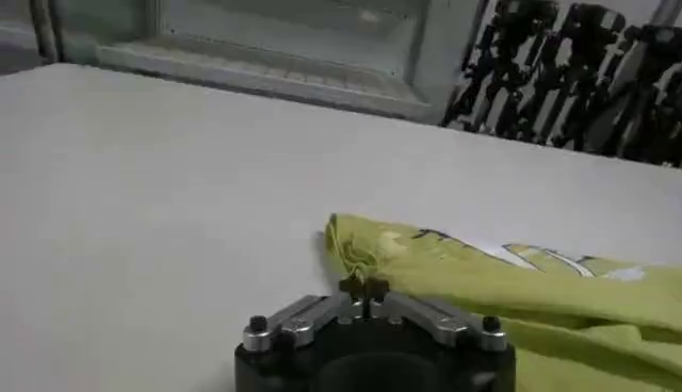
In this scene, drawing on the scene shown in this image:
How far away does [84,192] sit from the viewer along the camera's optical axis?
265 millimetres

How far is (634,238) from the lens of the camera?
1.243ft

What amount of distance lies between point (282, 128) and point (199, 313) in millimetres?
307

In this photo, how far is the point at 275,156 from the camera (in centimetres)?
38.5

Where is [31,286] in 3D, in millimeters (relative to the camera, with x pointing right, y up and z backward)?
(-167, -46, -187)

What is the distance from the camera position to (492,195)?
406 mm

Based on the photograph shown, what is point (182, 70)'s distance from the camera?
3.035ft

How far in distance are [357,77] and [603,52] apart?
2.631ft

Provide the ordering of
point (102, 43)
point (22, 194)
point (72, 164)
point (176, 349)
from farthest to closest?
point (102, 43) > point (72, 164) > point (22, 194) > point (176, 349)

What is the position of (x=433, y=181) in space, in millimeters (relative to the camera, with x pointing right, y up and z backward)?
(105, 22, -407)

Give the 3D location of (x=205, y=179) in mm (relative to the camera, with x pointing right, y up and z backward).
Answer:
(-123, 19, -316)

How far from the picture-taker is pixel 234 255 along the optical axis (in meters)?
0.239

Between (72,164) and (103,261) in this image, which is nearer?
(103,261)

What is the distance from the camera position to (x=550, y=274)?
0.267 metres

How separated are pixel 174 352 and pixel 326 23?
1.262m

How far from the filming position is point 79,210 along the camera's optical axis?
0.807 ft

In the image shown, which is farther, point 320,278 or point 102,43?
point 102,43

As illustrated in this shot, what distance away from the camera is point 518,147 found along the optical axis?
0.594 metres

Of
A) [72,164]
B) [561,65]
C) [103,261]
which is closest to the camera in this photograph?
[103,261]

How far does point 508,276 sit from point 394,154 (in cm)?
23.5

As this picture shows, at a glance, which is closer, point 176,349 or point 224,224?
point 176,349

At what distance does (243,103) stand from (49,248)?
0.345m

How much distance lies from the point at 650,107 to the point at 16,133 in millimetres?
1642
